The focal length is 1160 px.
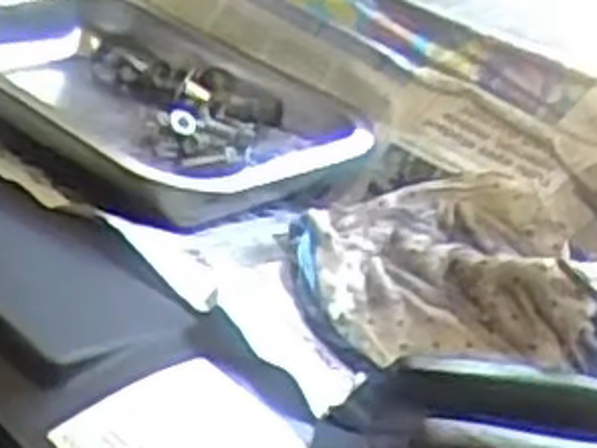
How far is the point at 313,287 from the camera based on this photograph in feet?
1.80

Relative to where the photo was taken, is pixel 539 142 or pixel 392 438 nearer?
pixel 392 438

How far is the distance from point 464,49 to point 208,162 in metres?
0.16

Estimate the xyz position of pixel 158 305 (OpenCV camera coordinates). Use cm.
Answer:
(-6.2, 3.6, 51.1)

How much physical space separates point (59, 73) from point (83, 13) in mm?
52

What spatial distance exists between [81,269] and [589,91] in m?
0.30

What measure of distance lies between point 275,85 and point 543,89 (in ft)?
0.51

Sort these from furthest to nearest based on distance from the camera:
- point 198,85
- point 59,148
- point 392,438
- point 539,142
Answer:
point 198,85
point 539,142
point 59,148
point 392,438

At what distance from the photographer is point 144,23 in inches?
30.81

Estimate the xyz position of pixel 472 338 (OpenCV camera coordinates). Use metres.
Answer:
(0.076, 0.051, 0.526)

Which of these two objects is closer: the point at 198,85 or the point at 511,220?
the point at 511,220

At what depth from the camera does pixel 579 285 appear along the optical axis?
0.51 m

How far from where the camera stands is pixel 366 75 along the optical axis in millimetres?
704

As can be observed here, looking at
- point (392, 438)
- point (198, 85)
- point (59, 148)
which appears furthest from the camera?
point (198, 85)

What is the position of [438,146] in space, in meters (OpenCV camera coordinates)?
(0.077, -0.043, 0.669)

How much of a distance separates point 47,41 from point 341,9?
0.629 ft

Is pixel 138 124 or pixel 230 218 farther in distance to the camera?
pixel 138 124

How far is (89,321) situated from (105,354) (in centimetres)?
2.0

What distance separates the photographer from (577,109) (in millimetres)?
660

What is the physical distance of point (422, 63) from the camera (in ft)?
2.30

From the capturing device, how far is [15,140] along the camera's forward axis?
63.0cm

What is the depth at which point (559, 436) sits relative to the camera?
0.46 metres

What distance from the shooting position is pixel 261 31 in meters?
0.73
